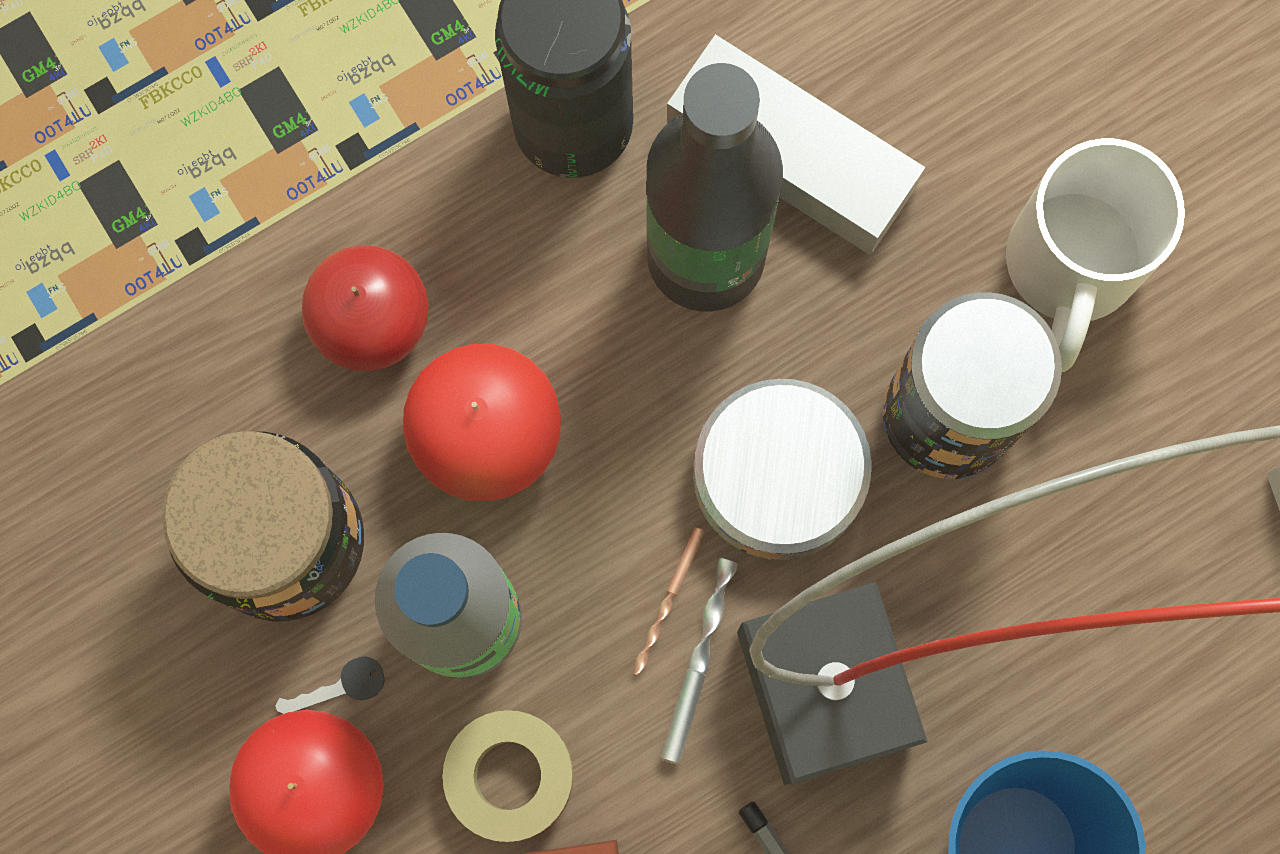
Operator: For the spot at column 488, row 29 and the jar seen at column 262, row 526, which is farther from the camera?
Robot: the spot at column 488, row 29
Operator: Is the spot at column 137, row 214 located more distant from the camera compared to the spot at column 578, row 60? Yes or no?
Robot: yes
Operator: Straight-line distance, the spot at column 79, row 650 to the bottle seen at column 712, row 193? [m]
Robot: 0.392 m
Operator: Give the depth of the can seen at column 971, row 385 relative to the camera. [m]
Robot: 0.890 m
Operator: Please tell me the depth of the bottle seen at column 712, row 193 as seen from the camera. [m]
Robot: 0.859 m
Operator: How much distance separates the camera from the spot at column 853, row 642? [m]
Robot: 0.930 m
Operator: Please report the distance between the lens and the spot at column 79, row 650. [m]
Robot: 0.993 m
